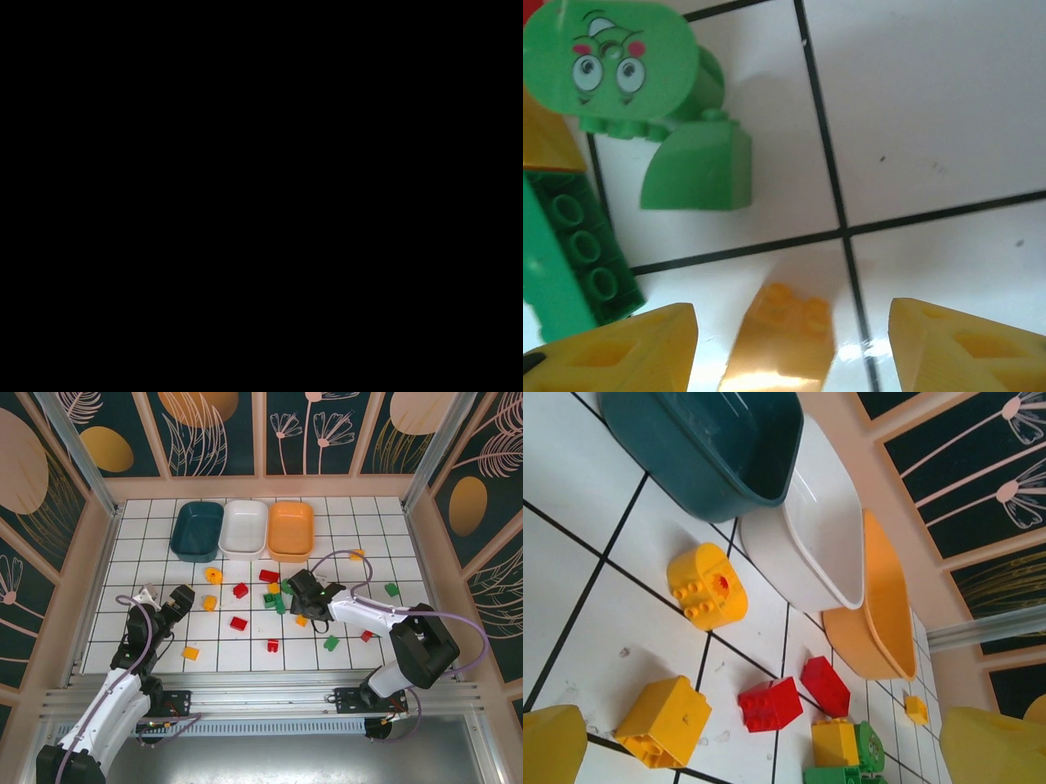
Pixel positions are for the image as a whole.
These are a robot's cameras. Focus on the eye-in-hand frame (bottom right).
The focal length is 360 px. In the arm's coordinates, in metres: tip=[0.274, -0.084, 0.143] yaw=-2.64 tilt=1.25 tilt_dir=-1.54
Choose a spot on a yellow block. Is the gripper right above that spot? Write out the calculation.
Yellow block: pixel (663, 721)
Going straight down, the gripper lands at: (524, 759)
Offset right in the image ~ 0.050 m
Offset up in the image ~ 0.022 m
Image right, in the arm's axes = (cos(yaw), sin(yaw)) = (cos(-2.64), sin(-2.64)) = (-0.877, -0.481)
Image up, in the arm's axes = (-sin(yaw), cos(yaw)) = (0.481, -0.877)
Move = offset right * image right + offset up * image up = 0.050 * (-0.877, -0.481) + 0.022 * (0.481, -0.877) = (-0.033, -0.043) m
Goal = tip + move = (0.274, -0.084) + (-0.033, -0.043) = (0.241, -0.127) m
Length of the move = sqrt((-0.033)**2 + (-0.043)**2) = 0.054 m
Lined up (within 0.02 m)? 0.054 >= 0.02, so no
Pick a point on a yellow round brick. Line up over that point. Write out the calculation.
Yellow round brick: pixel (706, 585)
Going straight down, the gripper lands at: (524, 759)
Offset right in the image ~ 0.069 m
Offset up in the image ~ 0.116 m
Image right, in the arm's axes = (cos(yaw), sin(yaw)) = (cos(-2.64), sin(-2.64)) = (-0.877, -0.481)
Image up, in the arm's axes = (-sin(yaw), cos(yaw)) = (0.481, -0.877)
Move = offset right * image right + offset up * image up = 0.069 * (-0.877, -0.481) + 0.116 * (0.481, -0.877) = (-0.005, -0.135) m
Goal = tip + move = (0.274, -0.084) + (-0.005, -0.135) = (0.269, -0.219) m
Length of the move = sqrt((-0.005)**2 + (-0.135)**2) = 0.135 m
Lined up to begin with (within 0.02 m)? 0.135 >= 0.02, so no
